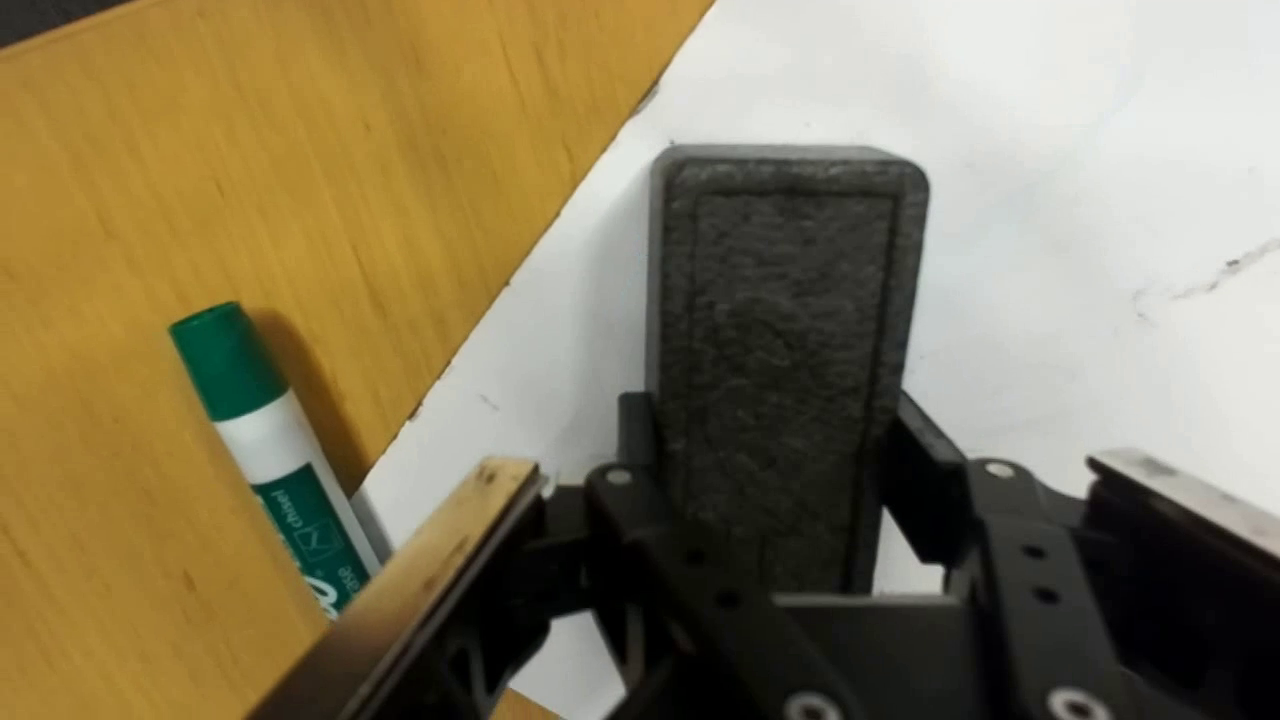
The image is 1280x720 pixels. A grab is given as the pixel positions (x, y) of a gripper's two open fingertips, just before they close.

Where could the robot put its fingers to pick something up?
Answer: [[179, 287], [374, 582]]

